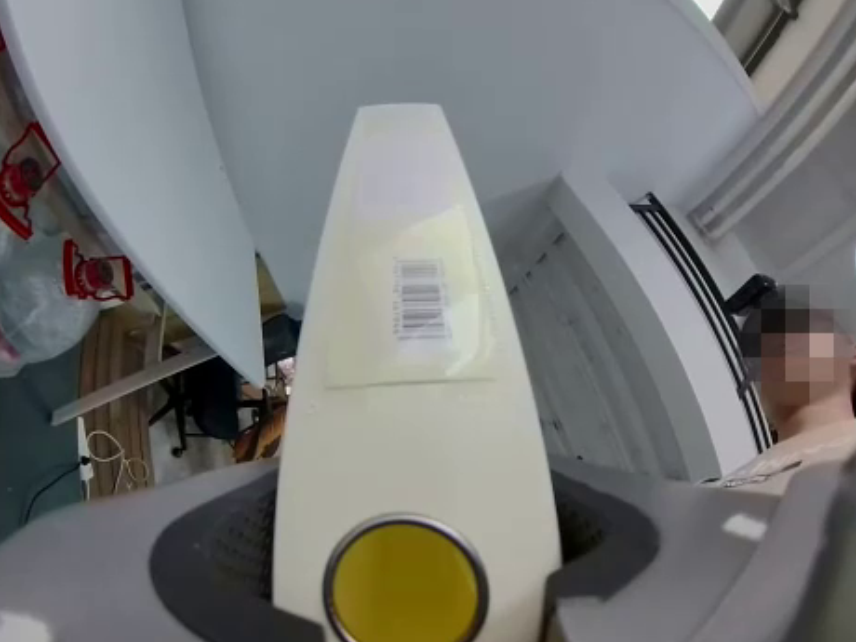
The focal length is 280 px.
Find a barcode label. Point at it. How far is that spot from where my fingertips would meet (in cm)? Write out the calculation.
Where the fingertips would meet: at (439, 448), depth ≈ 11.0 cm
Barcode label: at (419, 289), depth ≈ 11.1 cm
Forward = object depth − fingertip depth = 11.1 − 11.0 = 0.1 cm
Right of the fingertips ≈ -0.8 cm
Down from the fingertips ≈ -6.5 cm
Total distance = √(forward² + right² + down²) = √(0.1² + (-0.8)² + (-6.5)²) = 6.5 cm
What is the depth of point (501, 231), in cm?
176.4
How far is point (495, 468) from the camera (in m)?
0.078
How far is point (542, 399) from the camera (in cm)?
235.6
